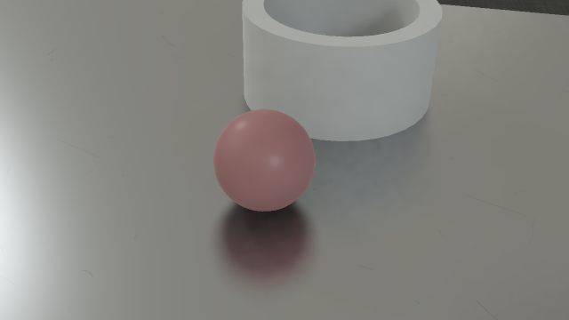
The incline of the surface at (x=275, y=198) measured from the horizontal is 76 deg.
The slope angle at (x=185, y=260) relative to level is 0 deg.
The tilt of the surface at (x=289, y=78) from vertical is 0 deg.
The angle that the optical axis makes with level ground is 34 deg.
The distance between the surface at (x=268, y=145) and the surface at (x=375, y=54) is 76 mm.
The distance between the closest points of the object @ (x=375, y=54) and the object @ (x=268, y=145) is 33 mm.
